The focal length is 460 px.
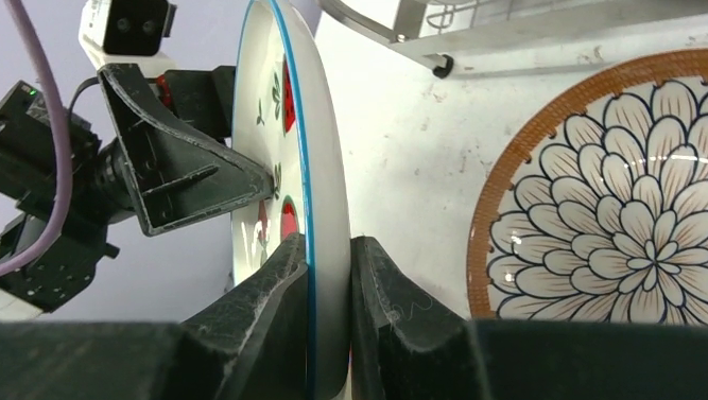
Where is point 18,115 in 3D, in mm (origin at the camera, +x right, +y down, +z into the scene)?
(-214, -54, 283)

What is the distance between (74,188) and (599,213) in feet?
1.145

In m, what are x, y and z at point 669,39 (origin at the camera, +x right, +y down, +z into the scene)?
(0.197, -0.100, 0.288)

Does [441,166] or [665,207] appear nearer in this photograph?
[665,207]

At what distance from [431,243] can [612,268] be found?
0.596 feet

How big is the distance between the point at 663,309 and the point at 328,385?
20.0 centimetres

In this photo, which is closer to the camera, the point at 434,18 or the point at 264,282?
the point at 264,282

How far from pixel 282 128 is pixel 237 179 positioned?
1.93 inches

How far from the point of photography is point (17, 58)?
60.0cm

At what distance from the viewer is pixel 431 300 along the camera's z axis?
3.59 inches

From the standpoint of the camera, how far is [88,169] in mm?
319

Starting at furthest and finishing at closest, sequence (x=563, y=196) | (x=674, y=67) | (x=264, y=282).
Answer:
(x=563, y=196)
(x=674, y=67)
(x=264, y=282)

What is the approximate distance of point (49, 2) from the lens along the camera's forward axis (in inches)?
23.75

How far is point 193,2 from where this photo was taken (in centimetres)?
69.3

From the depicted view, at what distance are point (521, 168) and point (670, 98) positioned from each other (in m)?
0.088

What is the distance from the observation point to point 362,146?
56.1 cm

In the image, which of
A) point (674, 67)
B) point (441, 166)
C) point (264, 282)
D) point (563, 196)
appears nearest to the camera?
point (264, 282)

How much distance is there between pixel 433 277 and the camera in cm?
41.1

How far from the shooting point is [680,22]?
0.284m

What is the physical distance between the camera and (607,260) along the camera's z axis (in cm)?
26.0

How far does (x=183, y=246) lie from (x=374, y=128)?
41.5cm

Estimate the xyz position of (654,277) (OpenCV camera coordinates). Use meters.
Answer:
(0.152, 0.039, 0.237)

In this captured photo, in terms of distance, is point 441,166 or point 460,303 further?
point 441,166
